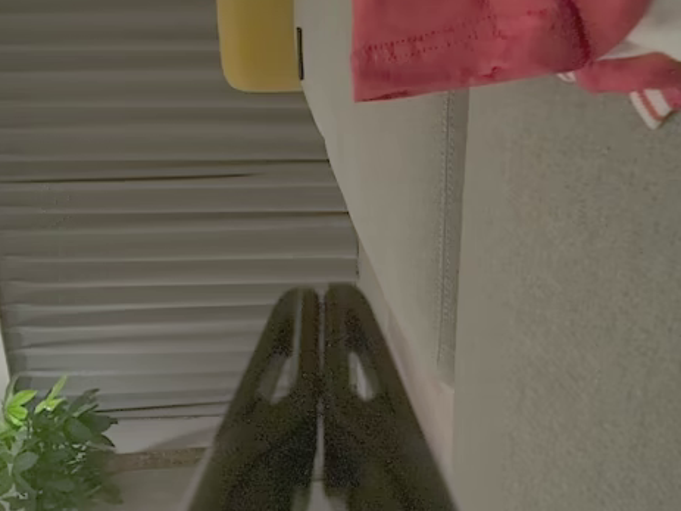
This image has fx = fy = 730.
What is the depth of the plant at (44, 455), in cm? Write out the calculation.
True size ≈ 65.6 cm
Opposite edges: (6, 406), (85, 507)
Size in pixels = √((85 - 6)² + (507 - 406)²) = 128 px
Depth = focal length × true size / size in pixels = 730 × 65.6 / 128 = 374.1 cm
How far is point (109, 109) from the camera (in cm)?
386.3
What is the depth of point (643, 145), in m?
0.207
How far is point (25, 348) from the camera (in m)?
4.310
